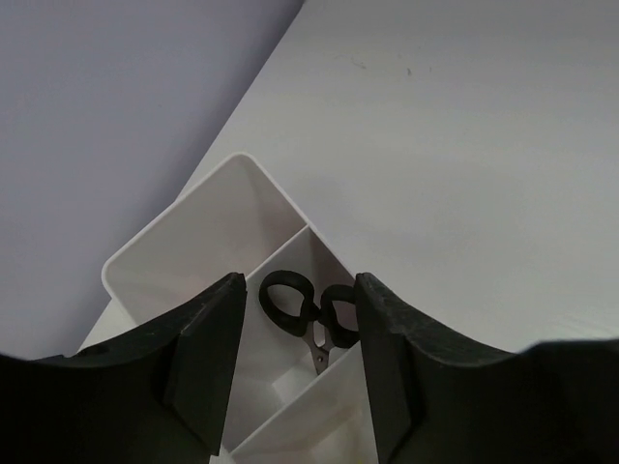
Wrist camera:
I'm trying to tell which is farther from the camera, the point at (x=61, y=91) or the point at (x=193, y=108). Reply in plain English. Comparing the point at (x=193, y=108) and the point at (x=61, y=91), the more distant object is the point at (x=193, y=108).
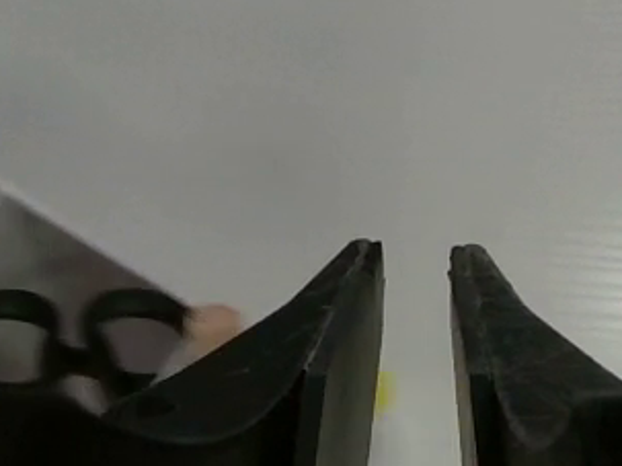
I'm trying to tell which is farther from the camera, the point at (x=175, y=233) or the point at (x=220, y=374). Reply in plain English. Comparing the point at (x=220, y=374) and the point at (x=175, y=233), the more distant object is the point at (x=175, y=233).
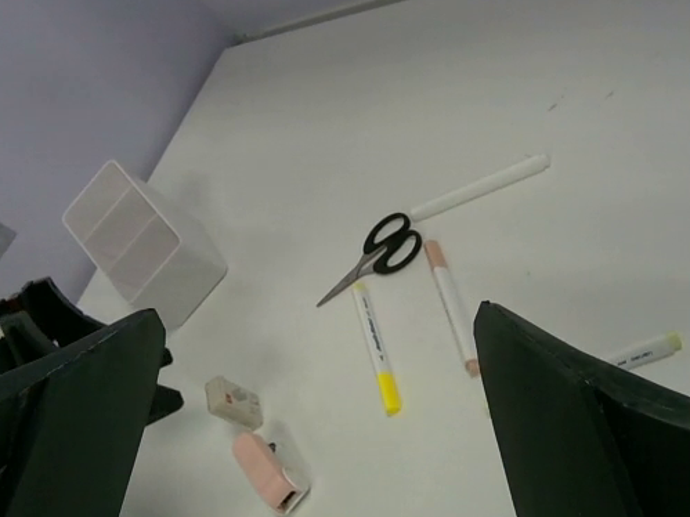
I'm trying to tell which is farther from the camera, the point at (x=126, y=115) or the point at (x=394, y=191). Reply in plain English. Comparing the point at (x=394, y=191) and the point at (x=126, y=115), the more distant object is the point at (x=126, y=115).
